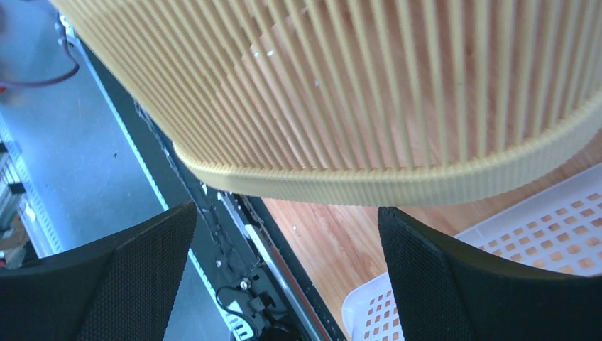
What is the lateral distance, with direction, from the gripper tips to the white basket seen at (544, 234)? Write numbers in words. Right: twenty centimetres.
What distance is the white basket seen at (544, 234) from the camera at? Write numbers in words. Twenty-four centimetres.
